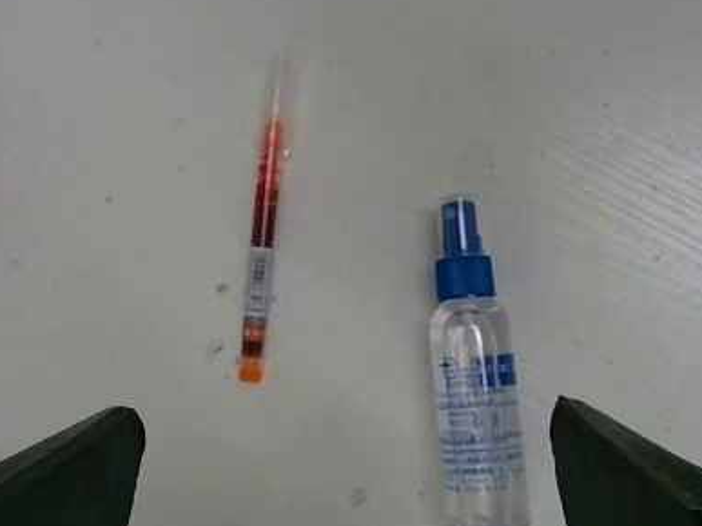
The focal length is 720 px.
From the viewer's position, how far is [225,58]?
33.0cm

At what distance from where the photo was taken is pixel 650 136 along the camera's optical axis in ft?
0.932

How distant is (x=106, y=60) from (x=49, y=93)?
0.032 metres

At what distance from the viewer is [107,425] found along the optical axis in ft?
0.427

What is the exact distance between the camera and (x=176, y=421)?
0.319 meters

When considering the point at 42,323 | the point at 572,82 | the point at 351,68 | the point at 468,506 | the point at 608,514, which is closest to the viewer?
the point at 608,514

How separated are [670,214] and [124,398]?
0.810ft

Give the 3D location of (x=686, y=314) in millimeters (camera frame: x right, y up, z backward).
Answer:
(131, -20, -274)

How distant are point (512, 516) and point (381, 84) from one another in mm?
184

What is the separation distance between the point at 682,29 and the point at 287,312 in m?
0.196

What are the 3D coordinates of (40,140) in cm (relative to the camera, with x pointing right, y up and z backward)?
(-14.7, 5.8, -34.9)

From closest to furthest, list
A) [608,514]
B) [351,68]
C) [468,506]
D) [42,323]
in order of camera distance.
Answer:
[608,514] < [468,506] < [351,68] < [42,323]

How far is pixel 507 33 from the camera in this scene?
302 millimetres

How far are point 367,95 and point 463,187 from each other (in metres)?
0.058

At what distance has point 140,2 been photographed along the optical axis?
1.125ft

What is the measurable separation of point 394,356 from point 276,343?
52mm

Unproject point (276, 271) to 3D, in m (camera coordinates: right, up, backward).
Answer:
(-0.032, -0.004, -0.314)

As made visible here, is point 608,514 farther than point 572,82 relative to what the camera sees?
No

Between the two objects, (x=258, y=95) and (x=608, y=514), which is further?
(x=258, y=95)

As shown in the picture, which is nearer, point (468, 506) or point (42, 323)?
point (468, 506)

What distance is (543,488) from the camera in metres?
0.280

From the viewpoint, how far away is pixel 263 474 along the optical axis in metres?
0.307

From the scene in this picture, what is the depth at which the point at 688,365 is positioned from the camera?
0.272 meters
